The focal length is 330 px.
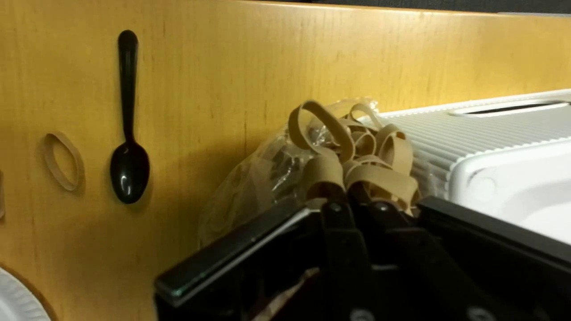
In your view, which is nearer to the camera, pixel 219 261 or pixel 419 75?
pixel 219 261

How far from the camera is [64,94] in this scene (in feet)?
0.960

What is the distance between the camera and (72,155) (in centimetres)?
30.4

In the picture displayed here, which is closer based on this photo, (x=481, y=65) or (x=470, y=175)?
(x=470, y=175)

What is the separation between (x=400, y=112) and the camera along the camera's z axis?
13.34 inches

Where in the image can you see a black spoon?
[130,174]

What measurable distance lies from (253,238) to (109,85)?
259 mm

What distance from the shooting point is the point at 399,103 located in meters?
0.338

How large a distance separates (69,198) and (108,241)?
0.180 feet

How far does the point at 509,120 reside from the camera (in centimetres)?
25.8

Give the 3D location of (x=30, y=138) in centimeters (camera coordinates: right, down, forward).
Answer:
(-23.0, -2.0, 29.7)

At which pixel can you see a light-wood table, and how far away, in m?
[178,58], 0.299 m

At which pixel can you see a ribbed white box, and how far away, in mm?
(419, 129), 265 mm

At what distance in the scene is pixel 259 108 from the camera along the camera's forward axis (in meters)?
0.318

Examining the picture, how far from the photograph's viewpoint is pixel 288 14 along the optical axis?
0.999ft

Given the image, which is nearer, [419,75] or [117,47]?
[117,47]

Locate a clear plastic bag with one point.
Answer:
[256, 187]

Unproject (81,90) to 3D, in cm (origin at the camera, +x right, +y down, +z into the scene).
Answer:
(-18.2, -6.3, 29.4)

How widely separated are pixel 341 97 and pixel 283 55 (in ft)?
0.233

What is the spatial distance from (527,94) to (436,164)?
0.786 feet

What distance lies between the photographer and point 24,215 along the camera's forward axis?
1.016 feet
